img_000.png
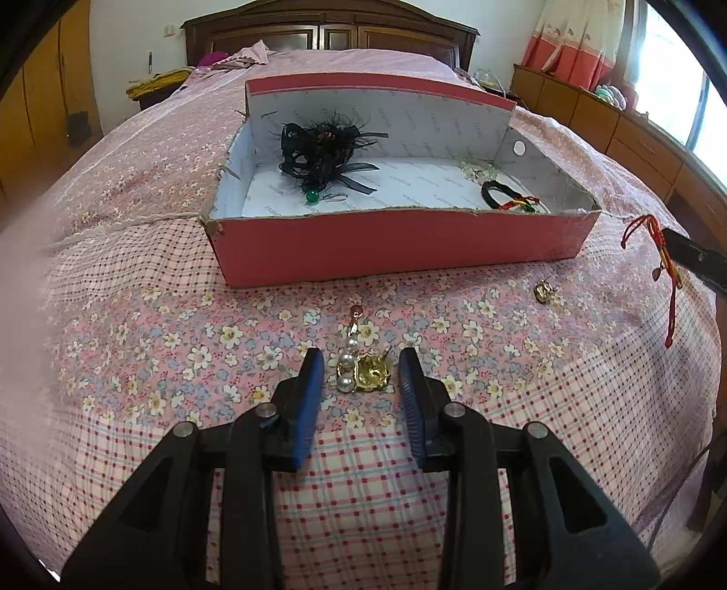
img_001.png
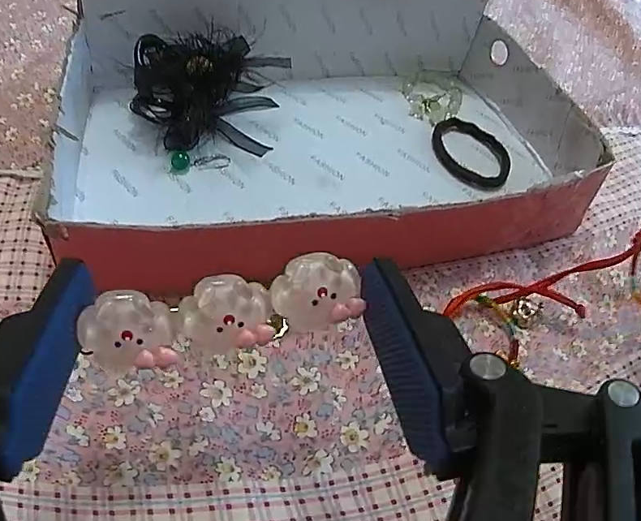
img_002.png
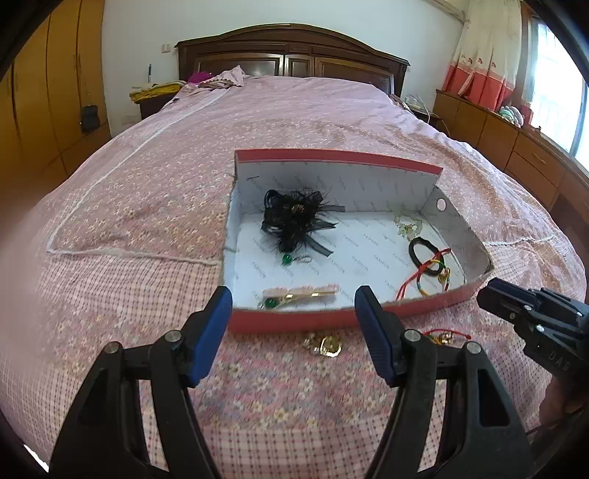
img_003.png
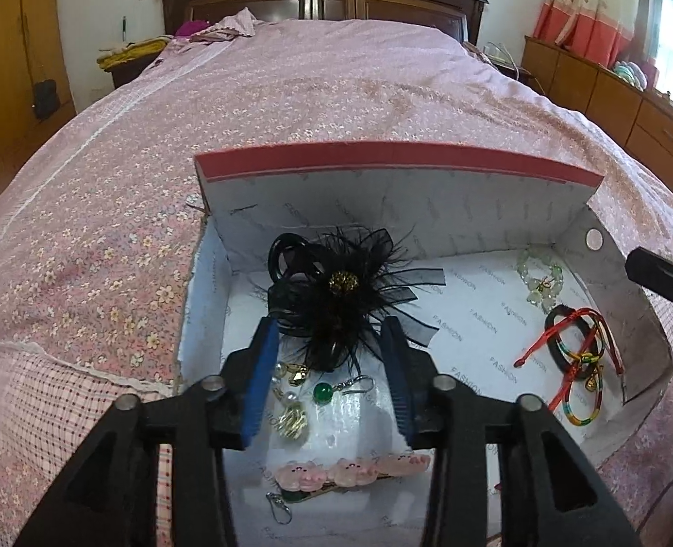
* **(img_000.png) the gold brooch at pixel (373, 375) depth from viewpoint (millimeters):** 117
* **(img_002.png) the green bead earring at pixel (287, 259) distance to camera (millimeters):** 225
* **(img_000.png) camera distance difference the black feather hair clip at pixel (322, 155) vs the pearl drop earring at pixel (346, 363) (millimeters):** 70
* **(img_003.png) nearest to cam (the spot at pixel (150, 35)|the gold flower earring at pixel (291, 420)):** gold flower earring at pixel (291, 420)
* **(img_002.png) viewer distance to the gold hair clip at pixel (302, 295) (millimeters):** 190
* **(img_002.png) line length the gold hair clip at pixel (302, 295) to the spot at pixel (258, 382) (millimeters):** 83
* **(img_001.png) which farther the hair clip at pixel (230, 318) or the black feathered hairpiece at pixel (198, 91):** black feathered hairpiece
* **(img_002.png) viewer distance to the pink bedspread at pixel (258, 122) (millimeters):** 605
